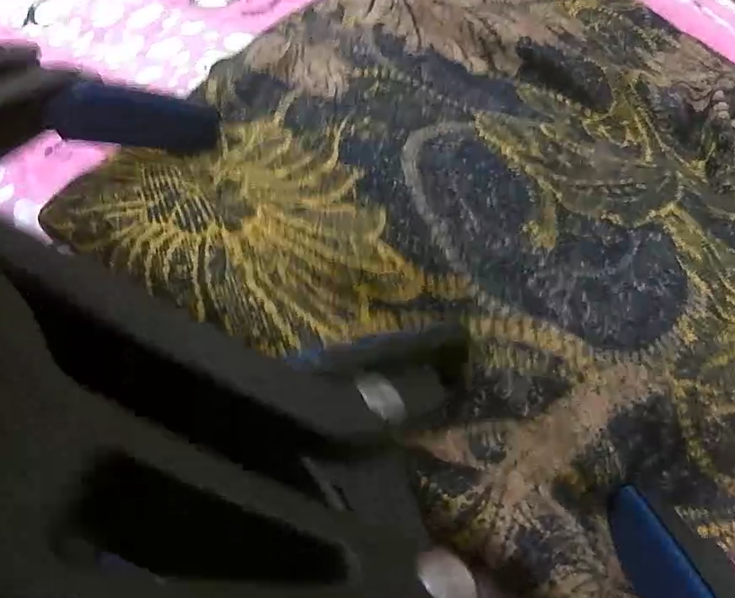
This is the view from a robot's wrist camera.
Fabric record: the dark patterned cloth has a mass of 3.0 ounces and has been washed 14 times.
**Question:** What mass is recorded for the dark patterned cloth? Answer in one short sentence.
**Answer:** The recorded mass of the dark patterned cloth is 3.0 ounces.

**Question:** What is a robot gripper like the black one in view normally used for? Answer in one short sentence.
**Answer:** It is used to grasp and hold objects.

**Question:** Tell me if the cloth located at (589, 181) is nearer to the camera than 200 mm.
**Answer:** Yes

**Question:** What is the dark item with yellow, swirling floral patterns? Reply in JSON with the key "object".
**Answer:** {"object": "patterned cloth"}

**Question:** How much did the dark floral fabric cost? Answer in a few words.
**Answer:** Can't tell from the photo.

